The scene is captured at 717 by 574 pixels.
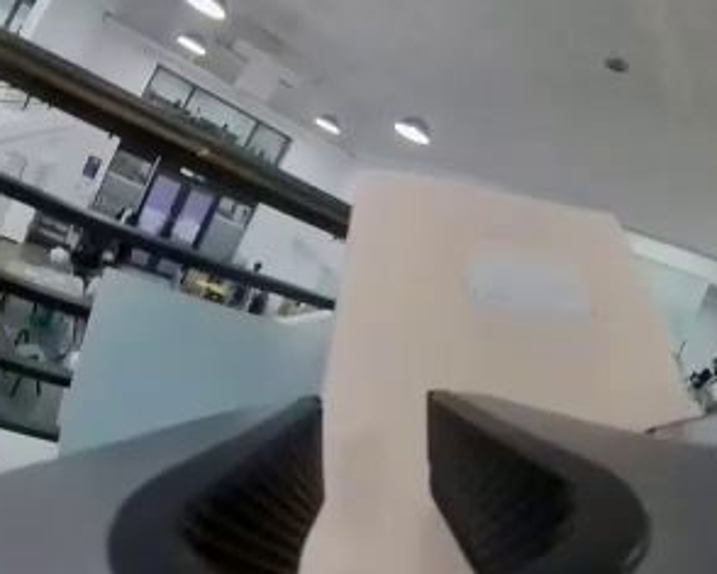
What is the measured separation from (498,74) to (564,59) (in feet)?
2.83

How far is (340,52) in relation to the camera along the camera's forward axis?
178.08 inches

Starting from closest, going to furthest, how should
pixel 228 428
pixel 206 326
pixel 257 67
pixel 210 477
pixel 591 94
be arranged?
1. pixel 210 477
2. pixel 228 428
3. pixel 206 326
4. pixel 591 94
5. pixel 257 67

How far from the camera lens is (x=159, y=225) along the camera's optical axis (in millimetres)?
6543

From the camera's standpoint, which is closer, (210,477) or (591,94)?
(210,477)

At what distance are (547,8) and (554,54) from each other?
2.081 ft

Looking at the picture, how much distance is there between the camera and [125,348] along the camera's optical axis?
392mm

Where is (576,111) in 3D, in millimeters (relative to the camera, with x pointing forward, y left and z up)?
(3683, -2657, 2030)

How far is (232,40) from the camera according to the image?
15.734 feet

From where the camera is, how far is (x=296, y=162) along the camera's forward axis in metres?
6.48

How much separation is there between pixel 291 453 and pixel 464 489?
2.09 inches

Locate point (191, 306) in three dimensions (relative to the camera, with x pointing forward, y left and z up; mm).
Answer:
(575, 271, -38)

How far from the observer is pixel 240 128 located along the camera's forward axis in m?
6.01

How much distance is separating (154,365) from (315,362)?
0.945 feet

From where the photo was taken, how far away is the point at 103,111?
0.48 meters

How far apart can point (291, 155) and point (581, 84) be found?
16.202 ft

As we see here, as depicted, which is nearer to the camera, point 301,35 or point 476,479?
point 476,479

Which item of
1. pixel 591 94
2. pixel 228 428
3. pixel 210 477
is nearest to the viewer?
pixel 210 477

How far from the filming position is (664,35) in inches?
82.59

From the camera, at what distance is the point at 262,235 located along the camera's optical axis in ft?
24.07

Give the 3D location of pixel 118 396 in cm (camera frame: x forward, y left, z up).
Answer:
(32.3, 23.1, -11.4)

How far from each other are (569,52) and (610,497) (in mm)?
4176

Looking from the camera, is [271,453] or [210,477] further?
[271,453]
